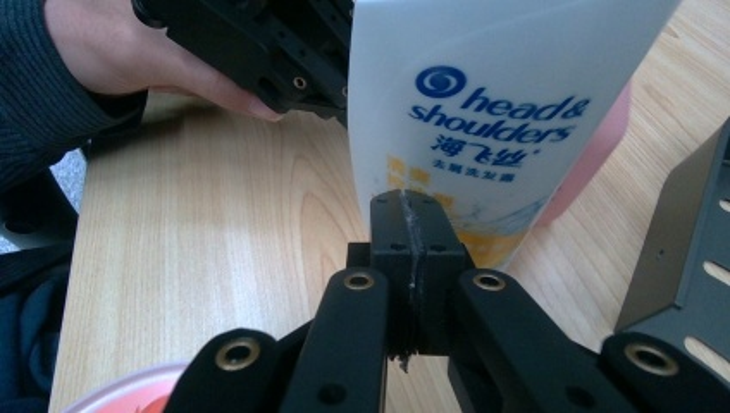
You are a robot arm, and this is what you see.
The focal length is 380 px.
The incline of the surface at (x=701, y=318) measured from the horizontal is 1 deg.
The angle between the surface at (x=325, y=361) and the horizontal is 34 deg.
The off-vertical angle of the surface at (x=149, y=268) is 90 deg.
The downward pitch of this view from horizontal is 57 deg.
